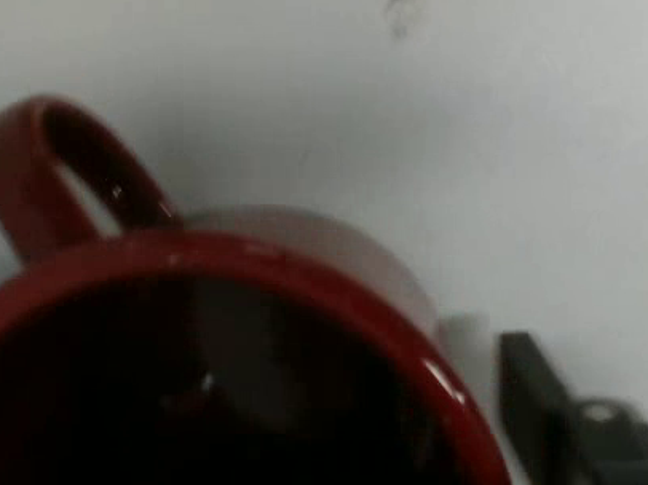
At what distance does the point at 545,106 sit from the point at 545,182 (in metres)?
0.02

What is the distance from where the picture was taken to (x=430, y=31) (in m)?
0.21

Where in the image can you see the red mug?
(173,423)

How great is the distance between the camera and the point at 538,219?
0.704 feet

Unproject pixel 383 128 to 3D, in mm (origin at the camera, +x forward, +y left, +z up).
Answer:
(214, -13, 25)

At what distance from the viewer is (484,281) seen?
21.8 cm

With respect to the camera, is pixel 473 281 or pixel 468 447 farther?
pixel 473 281

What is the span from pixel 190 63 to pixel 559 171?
8.4 centimetres

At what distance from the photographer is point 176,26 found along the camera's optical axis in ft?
0.70

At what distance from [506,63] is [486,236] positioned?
0.124 feet

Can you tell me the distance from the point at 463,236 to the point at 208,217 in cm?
5.7

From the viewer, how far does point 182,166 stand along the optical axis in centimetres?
21.9

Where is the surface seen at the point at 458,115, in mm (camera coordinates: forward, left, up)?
(212, -29, 28)

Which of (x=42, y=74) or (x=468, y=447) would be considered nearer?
(x=468, y=447)

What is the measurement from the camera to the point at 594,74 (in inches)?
8.23

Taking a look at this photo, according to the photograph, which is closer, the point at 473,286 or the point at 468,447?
the point at 468,447

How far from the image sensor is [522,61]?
21.0 cm

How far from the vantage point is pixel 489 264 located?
217 mm
